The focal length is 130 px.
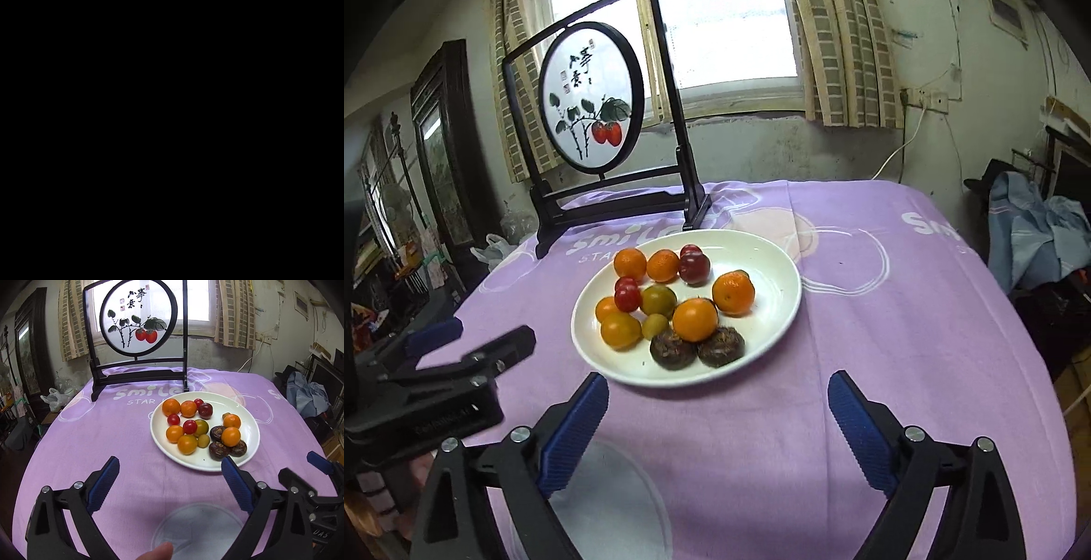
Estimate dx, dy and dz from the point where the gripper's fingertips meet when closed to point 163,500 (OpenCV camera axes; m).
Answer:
(-0.011, 0.097, 0.064)

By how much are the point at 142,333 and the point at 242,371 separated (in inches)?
39.43

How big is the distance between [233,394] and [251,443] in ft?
0.701

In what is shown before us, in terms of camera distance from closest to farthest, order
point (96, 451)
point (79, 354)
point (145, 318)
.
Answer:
1. point (96, 451)
2. point (145, 318)
3. point (79, 354)

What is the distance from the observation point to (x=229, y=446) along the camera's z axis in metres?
0.232

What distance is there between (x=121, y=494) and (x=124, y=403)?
0.272 meters

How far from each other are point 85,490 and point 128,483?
169 mm

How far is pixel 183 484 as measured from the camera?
8.51 inches

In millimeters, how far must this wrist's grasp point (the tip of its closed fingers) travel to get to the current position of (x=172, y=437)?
131

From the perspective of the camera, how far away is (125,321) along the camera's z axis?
0.325 m

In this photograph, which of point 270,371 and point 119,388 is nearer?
point 119,388

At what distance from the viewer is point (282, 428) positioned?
0.288 meters

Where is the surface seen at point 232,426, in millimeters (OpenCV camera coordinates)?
(139, 9, 271)

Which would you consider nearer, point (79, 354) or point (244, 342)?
point (244, 342)

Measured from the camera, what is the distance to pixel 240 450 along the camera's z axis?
0.228m

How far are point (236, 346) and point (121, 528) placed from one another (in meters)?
1.049

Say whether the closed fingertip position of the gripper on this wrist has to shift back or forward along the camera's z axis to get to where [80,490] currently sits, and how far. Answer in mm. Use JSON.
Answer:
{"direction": "back", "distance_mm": 70}

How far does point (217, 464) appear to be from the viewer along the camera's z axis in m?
0.231

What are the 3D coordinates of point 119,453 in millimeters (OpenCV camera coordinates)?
(-109, 67, 267)

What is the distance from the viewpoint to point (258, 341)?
799 mm

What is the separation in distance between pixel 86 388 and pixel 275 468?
714 mm

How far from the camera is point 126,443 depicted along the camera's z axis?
286 mm

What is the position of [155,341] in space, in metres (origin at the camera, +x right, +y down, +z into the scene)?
(-0.044, -0.246, 0.348)

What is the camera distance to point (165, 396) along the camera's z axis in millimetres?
413

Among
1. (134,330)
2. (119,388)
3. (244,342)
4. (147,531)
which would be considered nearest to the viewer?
(147,531)

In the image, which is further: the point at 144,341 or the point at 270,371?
the point at 270,371

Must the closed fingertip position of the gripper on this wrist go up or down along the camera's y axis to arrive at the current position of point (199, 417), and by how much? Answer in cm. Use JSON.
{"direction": "up", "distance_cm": 4.6}
